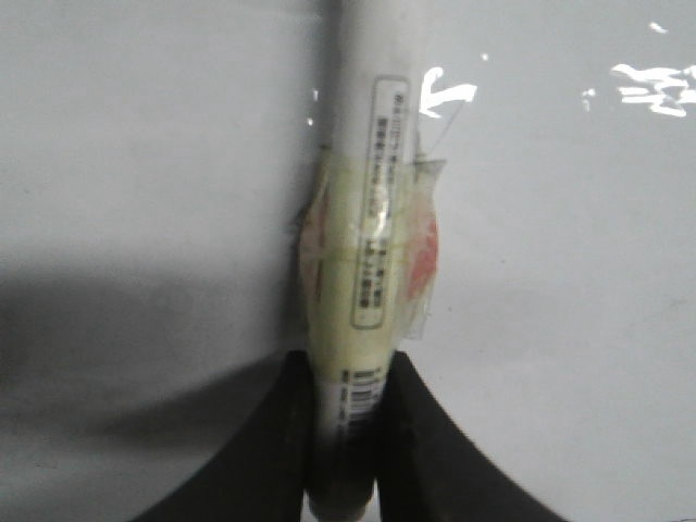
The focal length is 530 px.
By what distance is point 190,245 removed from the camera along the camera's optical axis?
11.5 centimetres

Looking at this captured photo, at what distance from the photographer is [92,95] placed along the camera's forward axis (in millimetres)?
102

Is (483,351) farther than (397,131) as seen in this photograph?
Yes

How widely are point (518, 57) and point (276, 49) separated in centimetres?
5.0

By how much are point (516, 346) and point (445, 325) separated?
21 mm

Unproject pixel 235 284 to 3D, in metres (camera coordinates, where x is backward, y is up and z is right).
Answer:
(-0.119, -0.010, -0.025)

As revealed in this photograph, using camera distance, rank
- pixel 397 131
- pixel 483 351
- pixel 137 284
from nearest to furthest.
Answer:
1. pixel 397 131
2. pixel 137 284
3. pixel 483 351

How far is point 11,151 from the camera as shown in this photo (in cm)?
10.4

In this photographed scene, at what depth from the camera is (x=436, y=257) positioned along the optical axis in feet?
0.383

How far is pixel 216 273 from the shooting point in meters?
0.118

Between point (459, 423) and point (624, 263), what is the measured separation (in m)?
0.059

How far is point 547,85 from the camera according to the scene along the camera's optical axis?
0.115 meters

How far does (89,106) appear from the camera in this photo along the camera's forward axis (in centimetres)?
10.3

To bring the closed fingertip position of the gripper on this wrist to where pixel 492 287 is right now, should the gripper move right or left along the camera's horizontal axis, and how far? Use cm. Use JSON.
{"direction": "right", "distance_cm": 3.5}

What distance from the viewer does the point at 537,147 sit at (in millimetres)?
119

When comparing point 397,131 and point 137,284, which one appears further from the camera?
point 137,284

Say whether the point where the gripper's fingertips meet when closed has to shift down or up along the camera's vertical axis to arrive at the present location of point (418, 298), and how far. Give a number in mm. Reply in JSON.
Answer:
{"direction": "up", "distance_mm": 20}

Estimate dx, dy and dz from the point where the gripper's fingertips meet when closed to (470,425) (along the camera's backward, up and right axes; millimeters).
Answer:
(-28, -17, 33)

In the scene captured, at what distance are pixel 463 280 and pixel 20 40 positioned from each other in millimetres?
103

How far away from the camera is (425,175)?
11.3cm

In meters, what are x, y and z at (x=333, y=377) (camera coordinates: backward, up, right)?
(-0.099, -0.026, -0.003)

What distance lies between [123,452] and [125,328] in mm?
34

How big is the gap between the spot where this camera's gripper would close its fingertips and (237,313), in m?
0.030

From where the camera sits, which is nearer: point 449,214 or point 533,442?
point 449,214

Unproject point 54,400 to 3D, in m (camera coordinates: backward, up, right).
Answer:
(-0.122, -0.036, -0.066)

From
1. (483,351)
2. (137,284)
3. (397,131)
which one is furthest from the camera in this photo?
(483,351)

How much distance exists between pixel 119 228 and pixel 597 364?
124 millimetres
